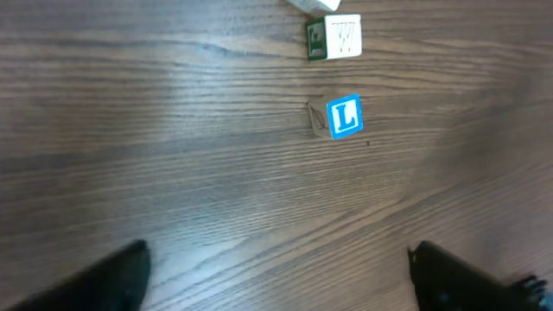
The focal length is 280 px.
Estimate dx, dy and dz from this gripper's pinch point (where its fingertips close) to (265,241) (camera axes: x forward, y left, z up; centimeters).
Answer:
(15.7, 0.9, -4.3)

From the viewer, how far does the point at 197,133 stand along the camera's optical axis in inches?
8.23

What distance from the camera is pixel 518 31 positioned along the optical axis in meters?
0.322

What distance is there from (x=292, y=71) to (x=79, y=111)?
153mm

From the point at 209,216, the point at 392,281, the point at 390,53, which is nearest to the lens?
the point at 209,216

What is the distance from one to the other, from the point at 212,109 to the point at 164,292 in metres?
0.153

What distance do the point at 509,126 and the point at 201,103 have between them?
1.255ft

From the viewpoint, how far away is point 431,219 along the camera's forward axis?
33.6 cm

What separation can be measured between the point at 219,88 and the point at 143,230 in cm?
12.0

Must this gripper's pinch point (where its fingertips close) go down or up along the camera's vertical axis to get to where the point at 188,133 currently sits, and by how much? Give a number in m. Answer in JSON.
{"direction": "up", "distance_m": 0.050}

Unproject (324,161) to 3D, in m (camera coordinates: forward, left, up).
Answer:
(0.258, -0.043, -0.005)

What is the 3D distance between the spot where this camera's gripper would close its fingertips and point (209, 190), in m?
0.137

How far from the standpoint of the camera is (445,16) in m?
0.276

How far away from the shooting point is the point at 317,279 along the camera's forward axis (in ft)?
0.937

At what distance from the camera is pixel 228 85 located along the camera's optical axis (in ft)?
0.691

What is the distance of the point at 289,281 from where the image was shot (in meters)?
0.272

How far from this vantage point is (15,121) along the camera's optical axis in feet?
0.548

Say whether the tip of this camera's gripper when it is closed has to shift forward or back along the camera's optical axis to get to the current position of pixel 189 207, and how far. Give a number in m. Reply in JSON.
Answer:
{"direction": "forward", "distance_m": 0.124}

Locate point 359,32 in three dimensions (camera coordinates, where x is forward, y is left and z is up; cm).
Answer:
(20.9, -6.1, 9.3)

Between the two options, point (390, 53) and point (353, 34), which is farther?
point (390, 53)

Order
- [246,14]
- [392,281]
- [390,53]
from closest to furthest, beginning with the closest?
[246,14] < [390,53] < [392,281]

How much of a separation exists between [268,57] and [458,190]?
28.8cm

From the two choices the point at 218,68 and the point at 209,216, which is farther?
the point at 209,216

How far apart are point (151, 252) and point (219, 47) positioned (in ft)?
0.536

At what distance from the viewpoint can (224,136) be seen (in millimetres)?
217

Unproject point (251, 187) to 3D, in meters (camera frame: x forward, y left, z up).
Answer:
(0.236, 0.021, -0.027)
